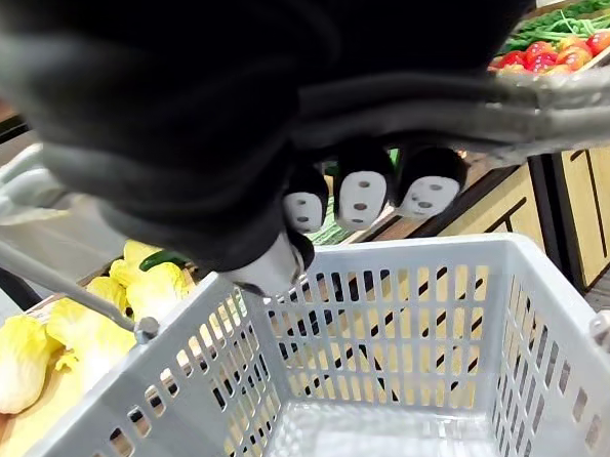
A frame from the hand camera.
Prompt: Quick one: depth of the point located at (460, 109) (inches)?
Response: 2.9

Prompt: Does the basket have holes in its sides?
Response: Yes, its sides are covered in rows of slots.

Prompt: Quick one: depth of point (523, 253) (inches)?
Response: 8.7

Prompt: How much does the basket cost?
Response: The photo doesn't show a price for the basket, so I can't tell.

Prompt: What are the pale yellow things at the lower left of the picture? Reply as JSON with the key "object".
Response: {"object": "cabbages"}

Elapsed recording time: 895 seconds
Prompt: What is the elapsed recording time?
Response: 895 seconds

